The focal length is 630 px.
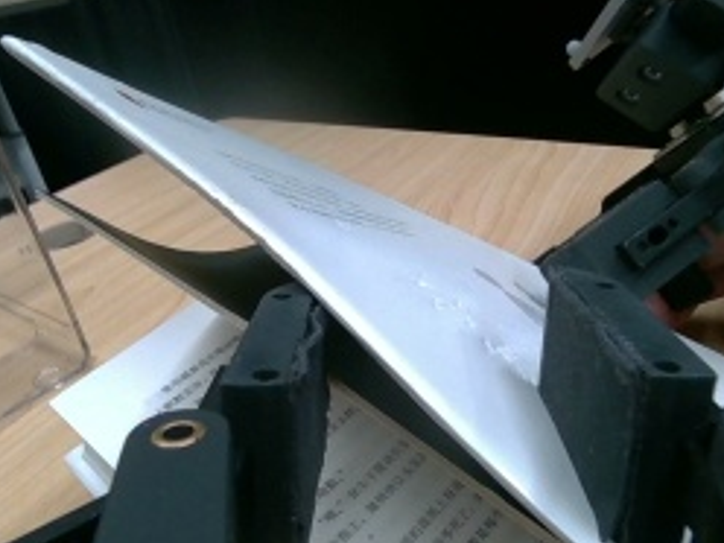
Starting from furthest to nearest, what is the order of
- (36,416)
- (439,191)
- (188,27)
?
(188,27), (439,191), (36,416)

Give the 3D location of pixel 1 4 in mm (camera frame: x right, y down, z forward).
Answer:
(-774, -574, 1380)

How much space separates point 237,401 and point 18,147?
1990mm

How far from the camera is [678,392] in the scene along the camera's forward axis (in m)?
0.066

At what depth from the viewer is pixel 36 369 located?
304 millimetres

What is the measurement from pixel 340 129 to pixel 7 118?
5.025ft

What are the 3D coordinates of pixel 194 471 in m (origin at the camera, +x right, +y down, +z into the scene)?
(-0.017, 0.020, 0.062)

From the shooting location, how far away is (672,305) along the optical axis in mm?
228

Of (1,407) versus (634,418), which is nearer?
(634,418)

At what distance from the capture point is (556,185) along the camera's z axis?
418 millimetres

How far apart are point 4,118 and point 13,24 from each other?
1.165 feet

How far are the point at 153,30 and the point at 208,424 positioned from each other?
2.662m

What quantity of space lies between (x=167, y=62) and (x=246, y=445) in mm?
2697

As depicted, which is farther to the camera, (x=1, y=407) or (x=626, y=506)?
(x=1, y=407)

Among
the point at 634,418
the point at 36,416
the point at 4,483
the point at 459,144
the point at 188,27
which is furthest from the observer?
the point at 188,27

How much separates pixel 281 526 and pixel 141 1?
2643 millimetres

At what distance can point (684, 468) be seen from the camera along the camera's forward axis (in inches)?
2.74

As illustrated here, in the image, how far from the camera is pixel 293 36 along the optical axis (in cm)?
144.1

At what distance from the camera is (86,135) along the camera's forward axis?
2247mm

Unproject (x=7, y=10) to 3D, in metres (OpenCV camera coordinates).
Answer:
(-0.774, -0.570, 1.401)

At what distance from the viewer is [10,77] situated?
1.945m

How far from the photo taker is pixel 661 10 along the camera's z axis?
211 millimetres

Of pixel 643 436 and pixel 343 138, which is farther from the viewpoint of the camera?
pixel 343 138
